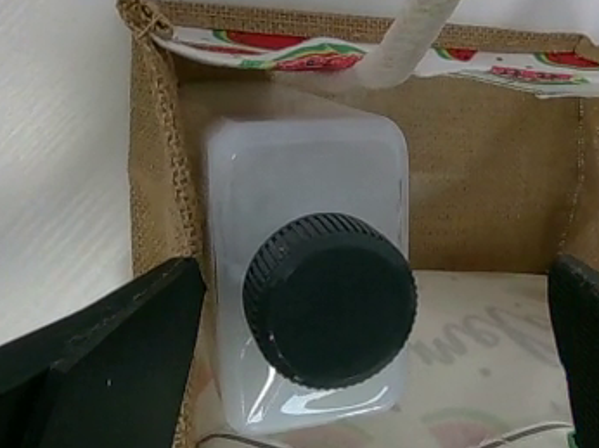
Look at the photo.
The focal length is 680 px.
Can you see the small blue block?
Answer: No
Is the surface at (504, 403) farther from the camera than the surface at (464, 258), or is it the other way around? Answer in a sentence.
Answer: That's the surface at (464, 258).
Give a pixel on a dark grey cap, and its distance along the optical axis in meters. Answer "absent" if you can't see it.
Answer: (317, 289), 0.137 m
